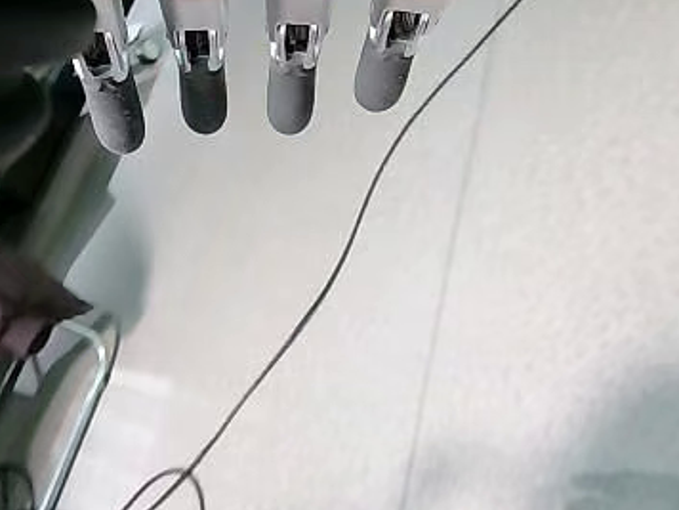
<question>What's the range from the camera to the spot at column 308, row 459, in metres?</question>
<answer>Roughly 0.750 metres.</answer>
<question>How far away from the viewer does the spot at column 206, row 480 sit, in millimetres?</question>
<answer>Roughly 825 millimetres.</answer>
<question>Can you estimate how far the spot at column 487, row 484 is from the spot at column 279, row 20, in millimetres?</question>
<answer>Roughly 575 millimetres.</answer>
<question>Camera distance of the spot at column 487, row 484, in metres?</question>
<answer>Roughly 0.630 metres.</answer>
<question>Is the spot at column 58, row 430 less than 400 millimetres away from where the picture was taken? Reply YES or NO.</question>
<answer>NO.</answer>
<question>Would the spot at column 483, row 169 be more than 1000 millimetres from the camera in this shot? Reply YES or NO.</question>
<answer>NO.</answer>
